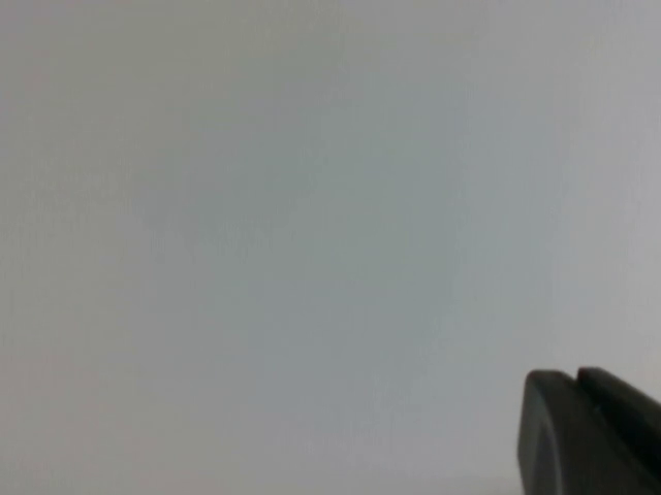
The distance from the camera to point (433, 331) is 0.564 metres.
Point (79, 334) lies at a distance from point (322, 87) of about 0.305 metres.
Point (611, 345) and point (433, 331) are 0.161 metres apart.
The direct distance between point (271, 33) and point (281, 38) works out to 0.009 metres.
